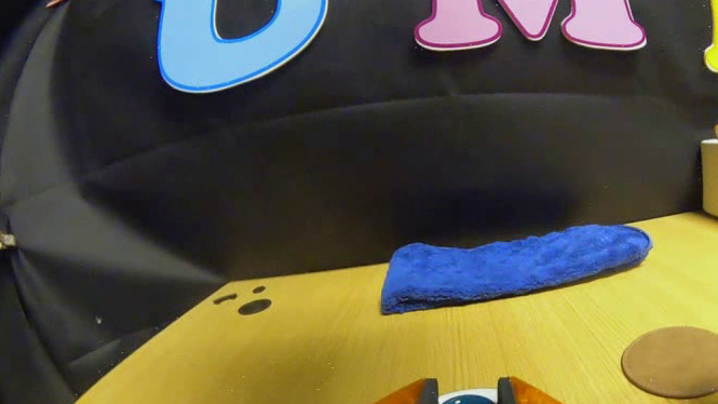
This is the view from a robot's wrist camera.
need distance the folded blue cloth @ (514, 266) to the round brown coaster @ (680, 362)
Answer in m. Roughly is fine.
Straight line: 0.26m.
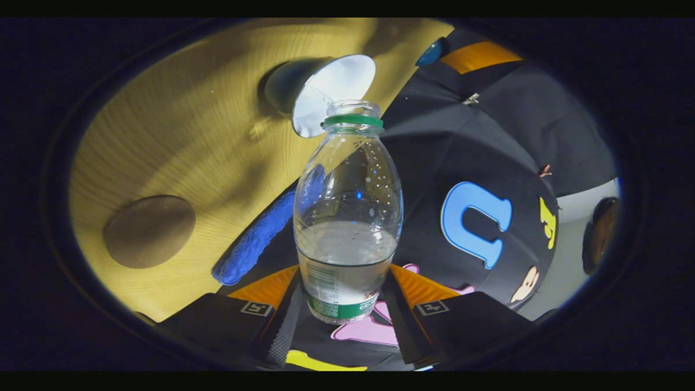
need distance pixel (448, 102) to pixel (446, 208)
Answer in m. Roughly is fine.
Straight line: 0.43m.
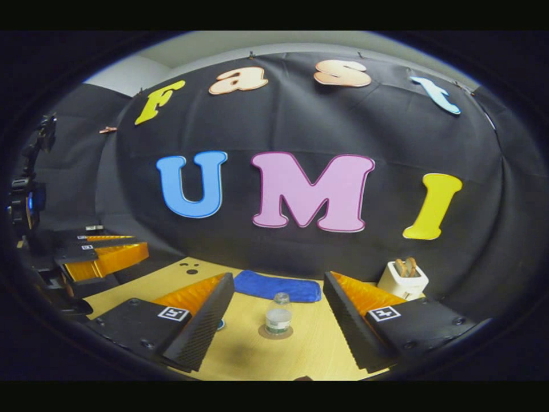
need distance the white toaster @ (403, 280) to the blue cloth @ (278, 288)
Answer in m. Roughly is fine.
Straight line: 0.49m.
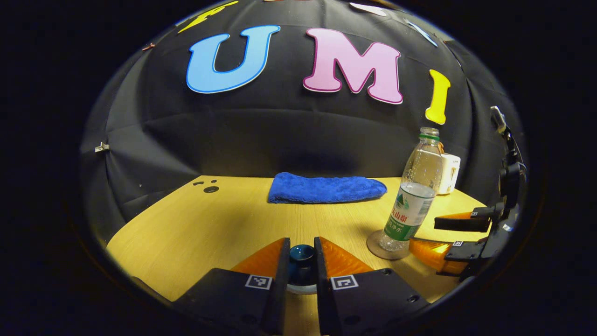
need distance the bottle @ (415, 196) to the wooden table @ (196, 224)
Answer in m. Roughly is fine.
Straight line: 0.41m.
